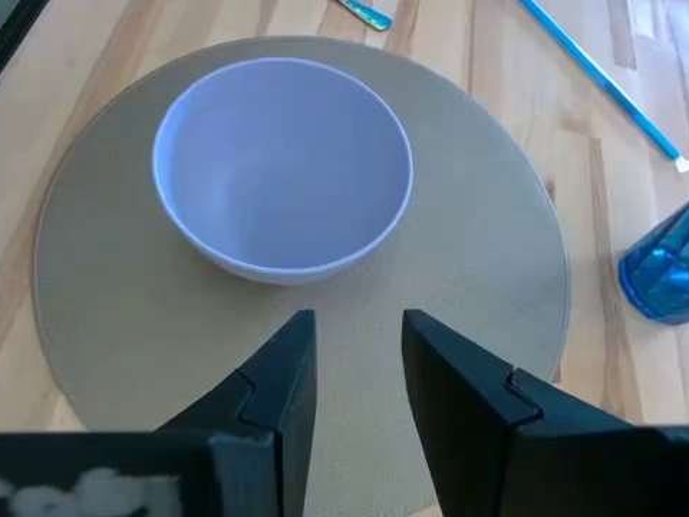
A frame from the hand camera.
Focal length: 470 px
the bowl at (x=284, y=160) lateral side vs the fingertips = left
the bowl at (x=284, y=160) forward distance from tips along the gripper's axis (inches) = 9.5
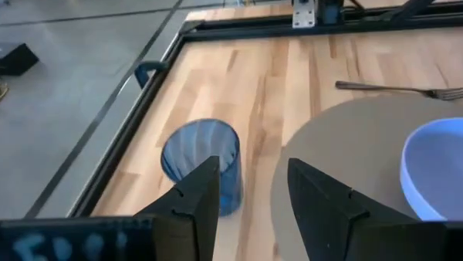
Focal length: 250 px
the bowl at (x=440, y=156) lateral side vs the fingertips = right
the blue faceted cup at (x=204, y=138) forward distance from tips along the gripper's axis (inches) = 7.5
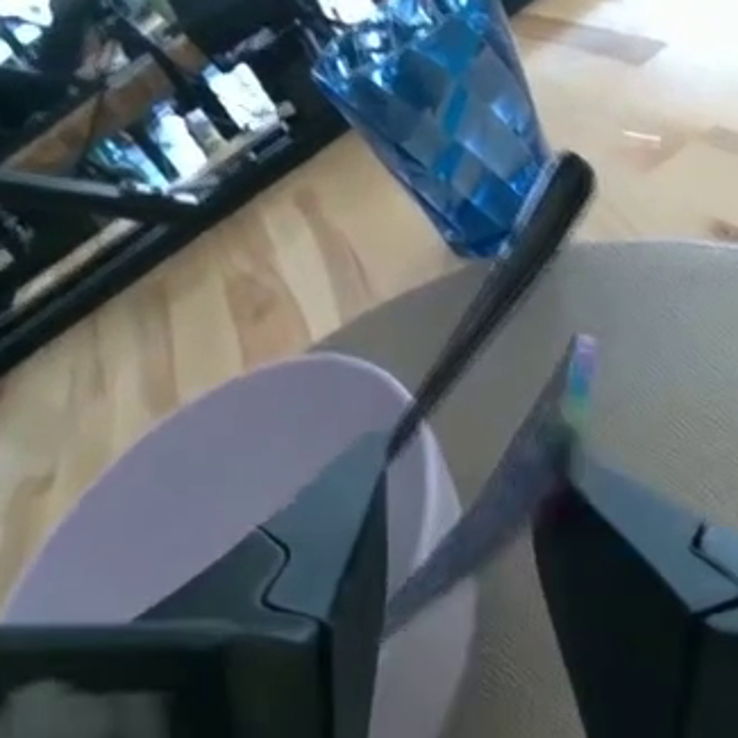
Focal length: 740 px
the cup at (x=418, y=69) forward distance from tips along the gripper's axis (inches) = 8.6
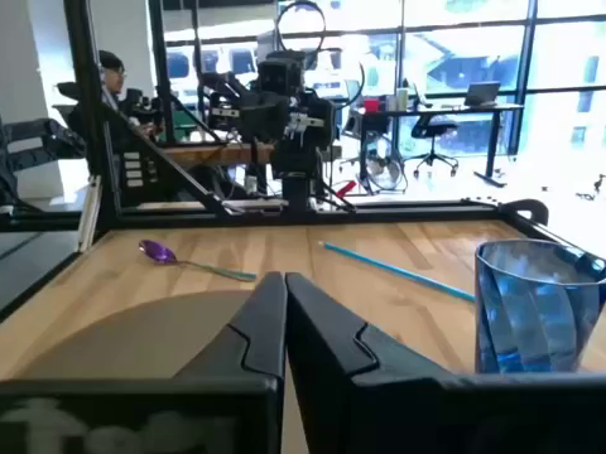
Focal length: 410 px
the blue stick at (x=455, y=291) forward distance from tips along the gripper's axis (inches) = 13.1
